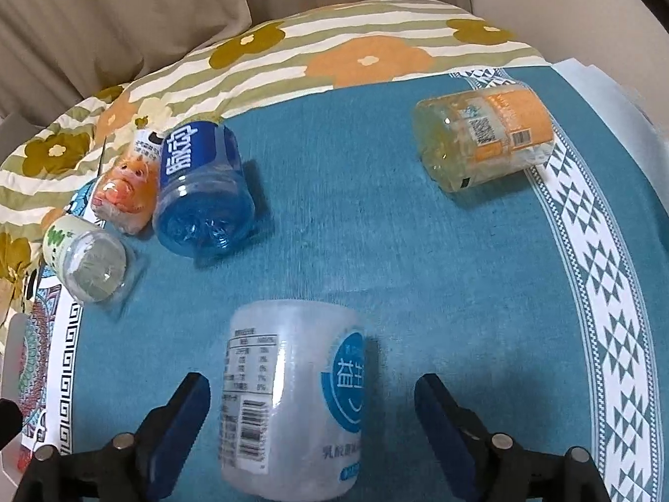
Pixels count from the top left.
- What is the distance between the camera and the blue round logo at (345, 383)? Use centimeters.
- The blue round logo at (345, 383) sits about 10.7 cm away.
